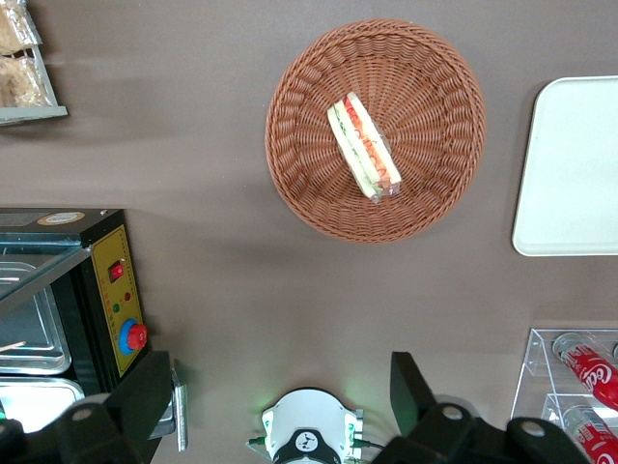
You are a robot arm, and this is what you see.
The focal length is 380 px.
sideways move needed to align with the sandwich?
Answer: Right 8.1 cm
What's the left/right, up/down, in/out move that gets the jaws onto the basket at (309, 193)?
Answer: Right 1.1 cm; up 4.9 cm; forward 42.0 cm
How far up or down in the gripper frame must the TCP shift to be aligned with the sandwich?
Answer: Up 11.2 cm
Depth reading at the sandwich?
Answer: 47.2 cm
